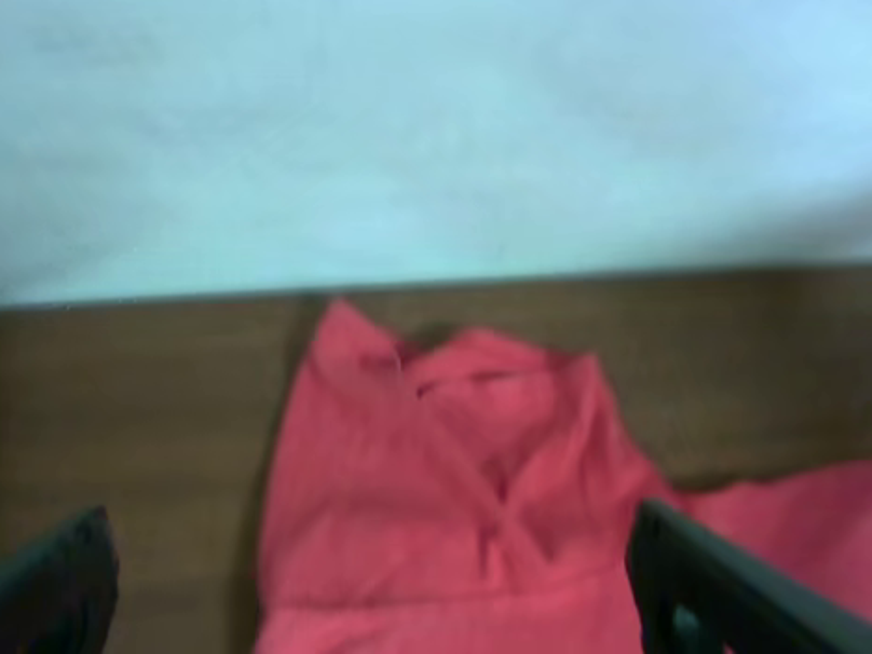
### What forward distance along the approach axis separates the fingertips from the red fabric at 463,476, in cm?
18.5

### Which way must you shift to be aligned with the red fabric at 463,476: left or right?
right

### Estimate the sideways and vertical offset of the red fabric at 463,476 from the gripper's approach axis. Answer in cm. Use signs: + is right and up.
(4.8, -14.5)

